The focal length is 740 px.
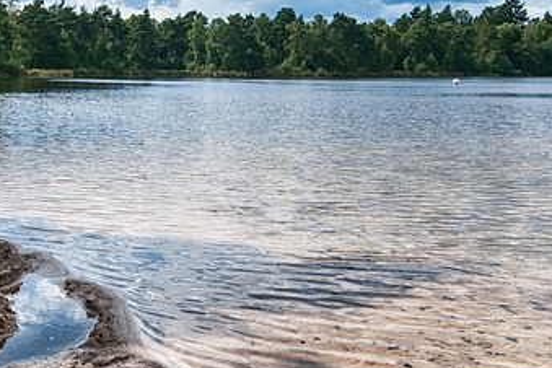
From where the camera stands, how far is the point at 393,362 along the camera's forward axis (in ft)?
20.3

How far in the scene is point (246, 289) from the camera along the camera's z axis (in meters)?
8.27

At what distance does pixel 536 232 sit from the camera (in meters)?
11.9

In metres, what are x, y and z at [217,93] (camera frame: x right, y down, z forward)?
(-6.25, -9.62, 77.75)

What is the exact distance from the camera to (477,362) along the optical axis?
630 centimetres

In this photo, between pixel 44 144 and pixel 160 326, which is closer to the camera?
pixel 160 326

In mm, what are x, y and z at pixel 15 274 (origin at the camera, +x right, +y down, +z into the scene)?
(-2968, 1034, 8235)

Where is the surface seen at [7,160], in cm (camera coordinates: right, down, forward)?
(-716, -62, 1907)

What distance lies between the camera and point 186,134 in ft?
94.6

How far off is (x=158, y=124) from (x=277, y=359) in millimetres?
27959

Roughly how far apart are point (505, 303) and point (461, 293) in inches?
19.0

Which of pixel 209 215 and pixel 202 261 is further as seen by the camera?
pixel 209 215

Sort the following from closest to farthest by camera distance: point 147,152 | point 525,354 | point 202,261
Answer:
point 525,354, point 202,261, point 147,152

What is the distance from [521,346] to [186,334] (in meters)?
2.94

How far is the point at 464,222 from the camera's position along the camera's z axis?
12.6 metres

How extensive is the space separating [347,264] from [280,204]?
15.1ft

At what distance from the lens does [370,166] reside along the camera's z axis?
19.8 metres

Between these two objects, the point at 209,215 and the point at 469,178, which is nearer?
the point at 209,215

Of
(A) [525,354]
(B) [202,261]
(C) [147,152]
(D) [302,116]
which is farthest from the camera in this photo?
(D) [302,116]

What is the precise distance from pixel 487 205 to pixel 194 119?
2486 cm

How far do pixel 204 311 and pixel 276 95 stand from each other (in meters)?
69.5

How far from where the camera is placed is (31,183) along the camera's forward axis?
1545cm

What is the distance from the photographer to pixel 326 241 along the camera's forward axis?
10766mm
